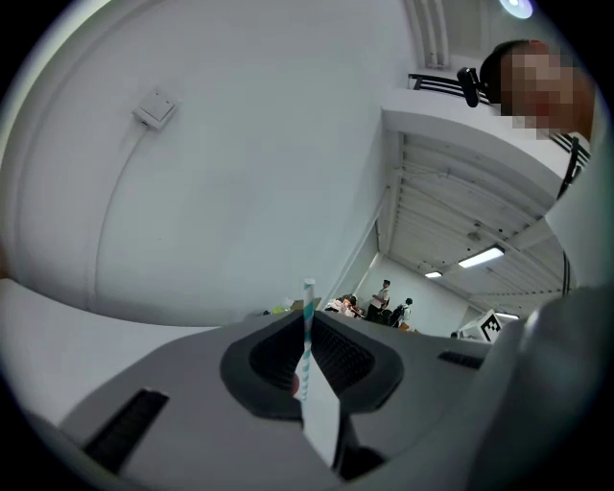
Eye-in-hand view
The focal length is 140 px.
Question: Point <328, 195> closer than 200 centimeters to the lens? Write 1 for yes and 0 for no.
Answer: 1

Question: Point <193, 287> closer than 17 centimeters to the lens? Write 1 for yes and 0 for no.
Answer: 0

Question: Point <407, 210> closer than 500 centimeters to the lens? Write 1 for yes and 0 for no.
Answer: 1

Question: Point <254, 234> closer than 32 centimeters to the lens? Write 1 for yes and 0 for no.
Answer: 0

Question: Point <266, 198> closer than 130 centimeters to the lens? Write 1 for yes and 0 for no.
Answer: 1

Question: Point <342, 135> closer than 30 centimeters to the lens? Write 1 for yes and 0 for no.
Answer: 0

